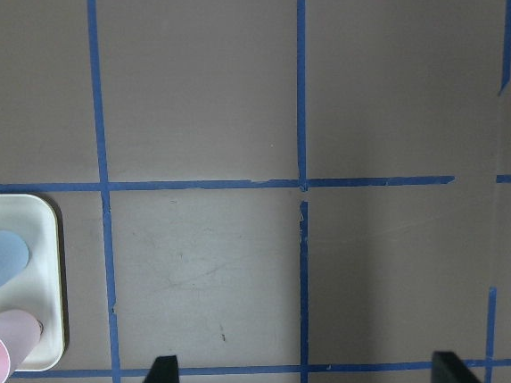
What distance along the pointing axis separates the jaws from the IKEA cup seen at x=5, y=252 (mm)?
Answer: 292 mm
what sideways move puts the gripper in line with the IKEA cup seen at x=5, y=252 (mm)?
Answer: left: 307 mm
